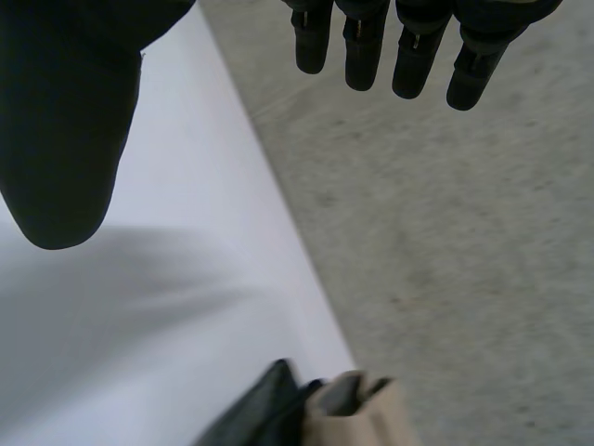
Range to the spot at (114, 268) (cm)?
24.2
Range to the spot at (232, 258) (cm)?
39.1
Range to the spot at (407, 194) (cm)?
59.6
